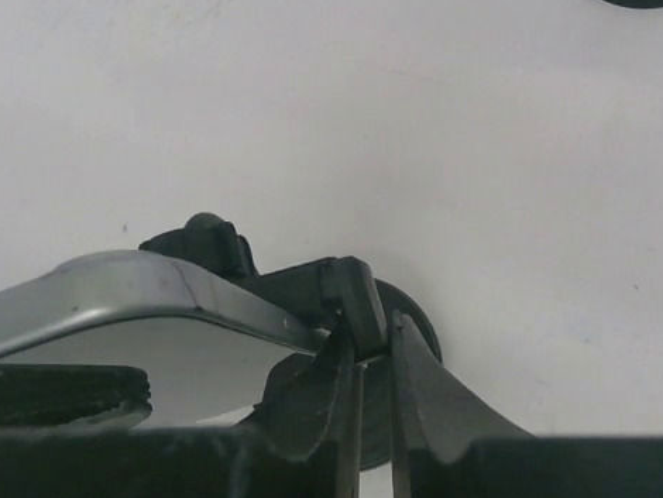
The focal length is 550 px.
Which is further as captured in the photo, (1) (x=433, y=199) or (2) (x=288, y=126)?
(2) (x=288, y=126)

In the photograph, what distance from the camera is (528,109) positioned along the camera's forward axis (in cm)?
36.7

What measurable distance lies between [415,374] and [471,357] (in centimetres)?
23.9

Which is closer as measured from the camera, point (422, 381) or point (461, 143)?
point (422, 381)

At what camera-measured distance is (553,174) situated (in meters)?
0.349

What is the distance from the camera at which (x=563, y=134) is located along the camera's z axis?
35.6cm

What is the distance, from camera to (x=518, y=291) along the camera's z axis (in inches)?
13.00

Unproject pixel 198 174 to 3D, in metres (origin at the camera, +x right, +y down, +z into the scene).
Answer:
(-0.095, -0.054, 0.406)

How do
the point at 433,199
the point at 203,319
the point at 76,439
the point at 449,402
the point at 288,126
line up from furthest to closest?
1. the point at 288,126
2. the point at 433,199
3. the point at 203,319
4. the point at 449,402
5. the point at 76,439

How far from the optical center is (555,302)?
323 millimetres

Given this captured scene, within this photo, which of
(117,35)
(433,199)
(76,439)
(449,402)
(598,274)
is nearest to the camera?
(76,439)

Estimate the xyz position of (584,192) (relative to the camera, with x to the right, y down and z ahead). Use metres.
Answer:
(0.162, -0.036, 0.341)

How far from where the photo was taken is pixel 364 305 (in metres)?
0.125

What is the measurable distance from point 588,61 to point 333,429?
1.234 ft

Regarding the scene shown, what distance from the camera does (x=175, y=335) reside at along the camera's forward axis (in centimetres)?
11.9

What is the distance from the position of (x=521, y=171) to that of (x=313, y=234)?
0.471ft

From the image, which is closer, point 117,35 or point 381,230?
point 381,230

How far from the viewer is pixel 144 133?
428mm

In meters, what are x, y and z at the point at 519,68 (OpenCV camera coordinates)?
(0.132, -0.127, 0.378)

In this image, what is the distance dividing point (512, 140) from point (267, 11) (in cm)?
22.0

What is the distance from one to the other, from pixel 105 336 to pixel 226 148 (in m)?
0.312

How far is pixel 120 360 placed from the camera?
123 millimetres

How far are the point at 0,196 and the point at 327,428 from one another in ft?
1.453
